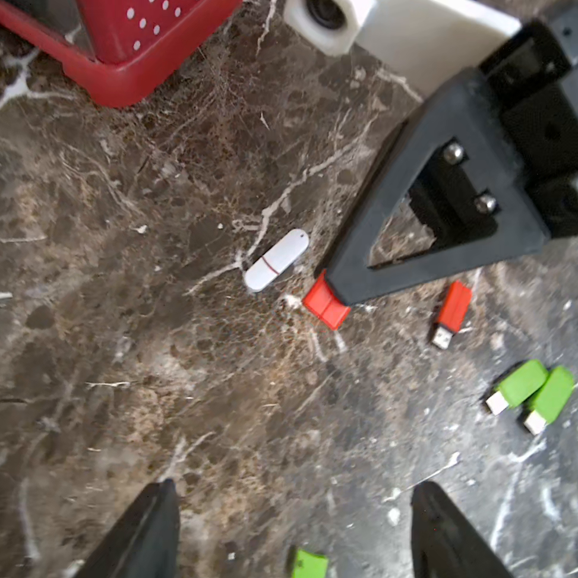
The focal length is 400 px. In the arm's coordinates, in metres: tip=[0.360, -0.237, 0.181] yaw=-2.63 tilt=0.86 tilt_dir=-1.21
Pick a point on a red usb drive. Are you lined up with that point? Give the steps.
Red usb drive: at (326, 306)
Going straight down, the gripper lands at: (243, 471)
Gap right in the image: about 0.020 m
Gap up in the image: about 0.060 m
Image right, in the arm's axes = (cos(yaw), sin(yaw)) = (cos(-2.63), sin(-2.63)) = (-0.872, -0.490)
Image up, in the arm's axes = (-sin(yaw), cos(yaw)) = (0.490, -0.872)
Move = gap right * image right + gap up * image up = 0.020 * (-0.872, -0.490) + 0.060 * (0.490, -0.872) = (0.012, -0.062) m
New position = tip + move = (0.360, -0.237) + (0.012, -0.062) = (0.372, -0.299) m
Length of the move = sqrt(0.012^2 + (-0.062)^2) = 0.063 m
Lined up (within 0.02 m)? 0.063 >= 0.02, so no
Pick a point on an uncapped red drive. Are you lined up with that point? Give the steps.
Uncapped red drive: at (451, 312)
Going straight down, the gripper lands at: (243, 471)
Gap right in the image: about 0.152 m
Gap up in the image: about 0.103 m
Image right, in the arm's axes = (cos(yaw), sin(yaw)) = (cos(-2.63), sin(-2.63)) = (-0.872, -0.490)
Image up, in the arm's axes = (-sin(yaw), cos(yaw)) = (0.490, -0.872)
Move = gap right * image right + gap up * image up = 0.152 * (-0.872, -0.490) + 0.103 * (0.490, -0.872) = (-0.082, -0.164) m
New position = tip + move = (0.360, -0.237) + (-0.082, -0.164) = (0.278, -0.401) m
Length of the move = sqrt((-0.082)^2 + (-0.164)^2) = 0.183 m
Lined up (within 0.02 m)? 0.183 >= 0.02, so no
